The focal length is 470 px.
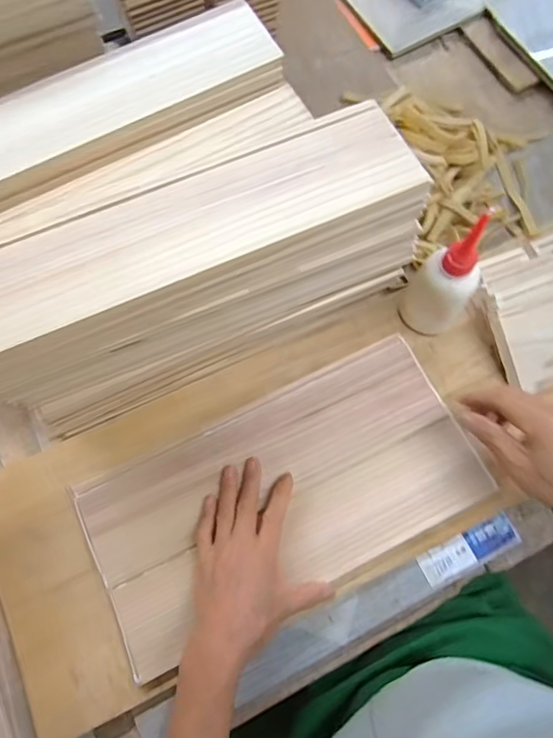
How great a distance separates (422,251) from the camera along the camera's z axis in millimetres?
541

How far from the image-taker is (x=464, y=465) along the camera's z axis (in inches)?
18.97

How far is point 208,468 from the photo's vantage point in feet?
1.588

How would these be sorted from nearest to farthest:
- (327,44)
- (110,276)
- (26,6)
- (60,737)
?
(110,276), (60,737), (26,6), (327,44)

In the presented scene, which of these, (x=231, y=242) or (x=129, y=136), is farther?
(x=129, y=136)

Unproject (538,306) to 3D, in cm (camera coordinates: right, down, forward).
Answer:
(27.9, -6.7, 50.3)

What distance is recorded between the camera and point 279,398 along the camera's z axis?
0.499 m

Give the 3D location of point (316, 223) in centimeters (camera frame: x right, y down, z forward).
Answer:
(3.2, -11.7, 38.2)

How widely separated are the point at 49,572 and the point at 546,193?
0.713 m

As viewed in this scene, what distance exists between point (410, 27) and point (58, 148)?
0.531 metres

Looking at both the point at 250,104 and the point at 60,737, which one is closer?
the point at 60,737

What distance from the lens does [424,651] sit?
0.462 meters

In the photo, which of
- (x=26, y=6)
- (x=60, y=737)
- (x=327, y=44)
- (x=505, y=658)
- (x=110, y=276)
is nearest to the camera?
(x=110, y=276)

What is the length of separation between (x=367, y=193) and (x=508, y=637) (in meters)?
0.439

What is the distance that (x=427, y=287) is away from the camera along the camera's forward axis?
466mm

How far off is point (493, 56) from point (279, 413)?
2.015 feet

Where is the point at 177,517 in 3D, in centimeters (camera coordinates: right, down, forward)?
(-9.9, 14.8, 47.1)

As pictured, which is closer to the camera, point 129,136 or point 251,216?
point 251,216

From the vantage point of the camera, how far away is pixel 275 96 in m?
0.497

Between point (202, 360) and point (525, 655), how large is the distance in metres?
0.428

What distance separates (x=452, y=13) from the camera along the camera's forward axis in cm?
68.4

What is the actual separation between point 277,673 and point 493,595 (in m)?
0.241

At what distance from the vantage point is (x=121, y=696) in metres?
0.425
